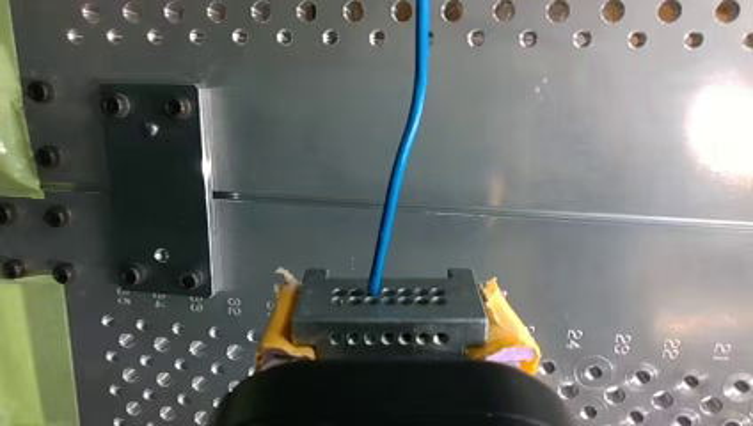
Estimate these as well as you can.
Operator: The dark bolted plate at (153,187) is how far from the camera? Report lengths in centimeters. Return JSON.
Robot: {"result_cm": 25.1}
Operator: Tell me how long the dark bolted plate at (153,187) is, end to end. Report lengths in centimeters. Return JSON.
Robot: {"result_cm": 9.8}
